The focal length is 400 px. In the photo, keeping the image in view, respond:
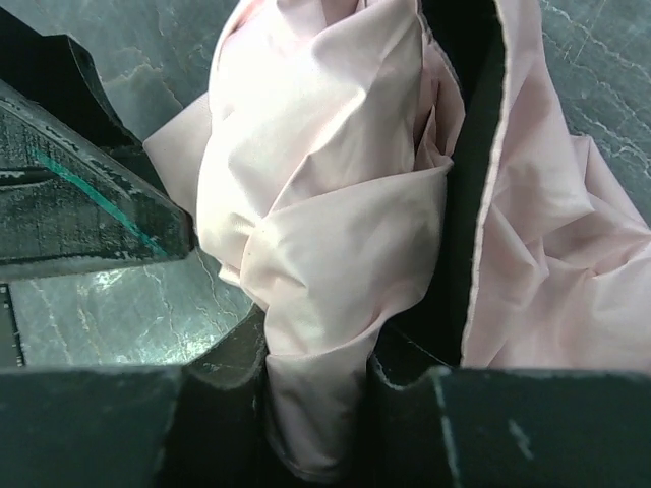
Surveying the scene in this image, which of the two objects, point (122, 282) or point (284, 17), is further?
point (122, 282)

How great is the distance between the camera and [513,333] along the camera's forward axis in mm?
123

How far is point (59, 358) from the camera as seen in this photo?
9.43 inches

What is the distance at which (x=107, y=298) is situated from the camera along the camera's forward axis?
22.5 centimetres

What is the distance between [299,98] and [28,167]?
0.212 feet

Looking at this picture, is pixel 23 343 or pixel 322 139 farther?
pixel 23 343

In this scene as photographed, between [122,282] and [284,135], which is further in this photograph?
[122,282]

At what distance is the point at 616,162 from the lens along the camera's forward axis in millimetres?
126

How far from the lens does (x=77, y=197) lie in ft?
0.31

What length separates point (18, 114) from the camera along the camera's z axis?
8.9 centimetres

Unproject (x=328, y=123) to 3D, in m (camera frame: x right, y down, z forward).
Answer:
(0.001, -0.028, 0.092)

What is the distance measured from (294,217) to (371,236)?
0.062 feet

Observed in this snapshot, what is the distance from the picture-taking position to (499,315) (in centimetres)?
12.2

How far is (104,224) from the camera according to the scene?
9.5cm

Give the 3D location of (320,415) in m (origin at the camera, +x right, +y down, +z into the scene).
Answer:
(-0.001, 0.040, 0.095)

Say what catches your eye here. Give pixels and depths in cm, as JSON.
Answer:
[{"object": "pink fabric", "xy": [316, 304], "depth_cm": 9.1}]

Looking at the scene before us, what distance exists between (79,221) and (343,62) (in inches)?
2.84

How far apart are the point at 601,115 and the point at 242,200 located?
11.9 cm
